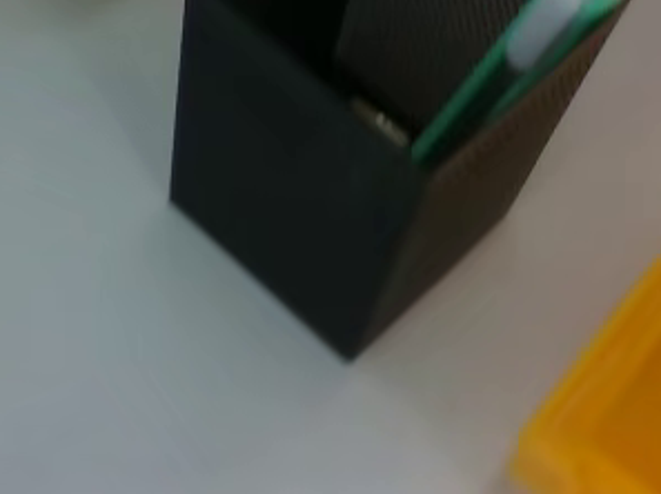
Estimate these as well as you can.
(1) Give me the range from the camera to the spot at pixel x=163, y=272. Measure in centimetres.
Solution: 37.1 centimetres
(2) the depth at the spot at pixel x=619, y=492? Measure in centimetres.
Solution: 29.7 centimetres
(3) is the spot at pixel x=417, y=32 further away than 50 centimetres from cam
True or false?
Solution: false
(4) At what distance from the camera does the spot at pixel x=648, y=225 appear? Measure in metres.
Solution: 0.400 metres
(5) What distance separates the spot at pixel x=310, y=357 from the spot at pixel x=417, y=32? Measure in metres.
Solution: 0.093 metres
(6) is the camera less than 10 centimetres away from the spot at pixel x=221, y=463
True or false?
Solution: false
